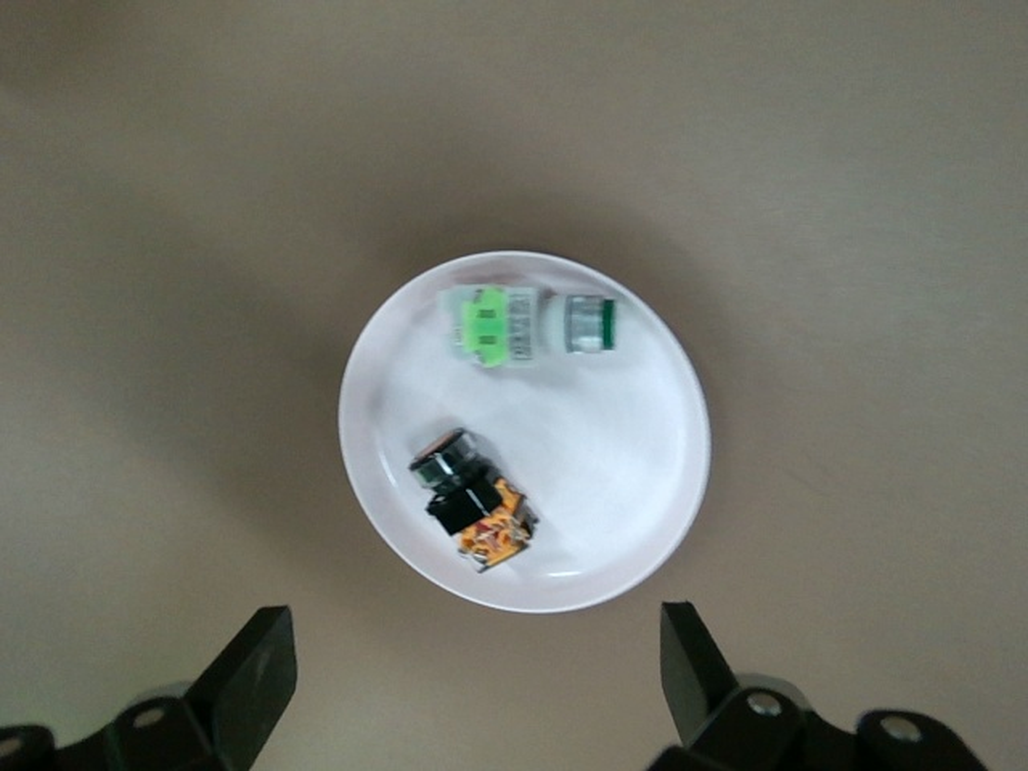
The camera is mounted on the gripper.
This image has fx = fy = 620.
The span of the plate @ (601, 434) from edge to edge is 184 mm.
